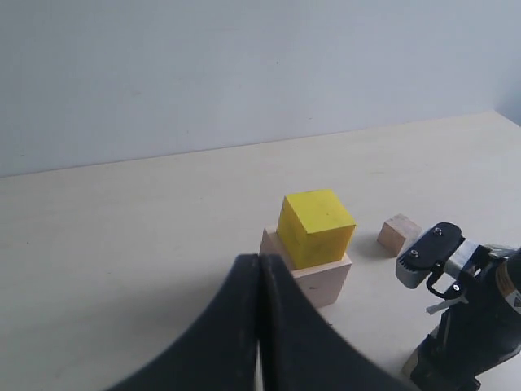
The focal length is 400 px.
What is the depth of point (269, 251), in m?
0.485
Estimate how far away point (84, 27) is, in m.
0.526
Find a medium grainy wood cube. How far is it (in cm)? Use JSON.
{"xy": [399, 234], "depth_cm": 57.4}
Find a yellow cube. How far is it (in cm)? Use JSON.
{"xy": [315, 227], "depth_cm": 41.7}
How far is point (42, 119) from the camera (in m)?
0.583
